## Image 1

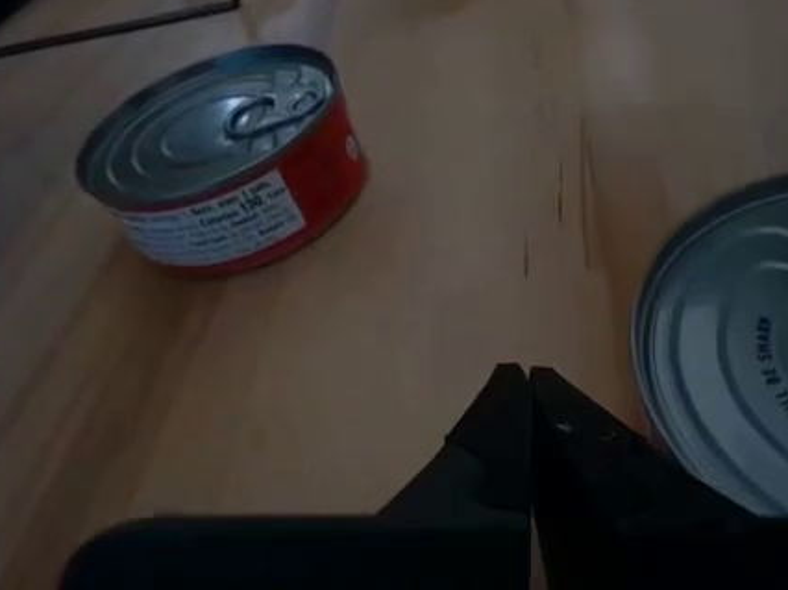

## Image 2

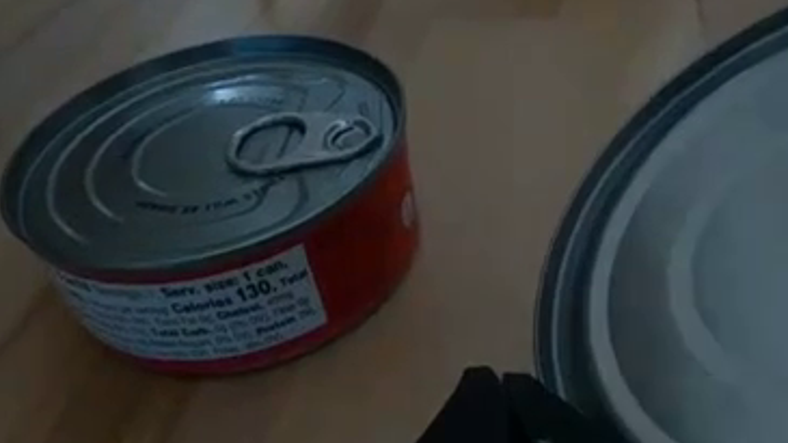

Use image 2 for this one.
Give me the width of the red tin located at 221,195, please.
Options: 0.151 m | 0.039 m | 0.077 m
0.077 m
